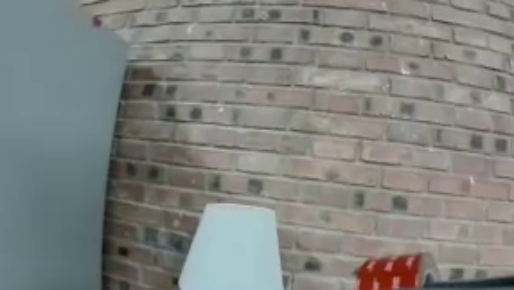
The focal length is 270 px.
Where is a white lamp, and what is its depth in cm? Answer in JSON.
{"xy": [232, 256], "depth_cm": 47.8}
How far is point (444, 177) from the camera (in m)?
0.630
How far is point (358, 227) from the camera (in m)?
0.647
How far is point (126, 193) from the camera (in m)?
0.713
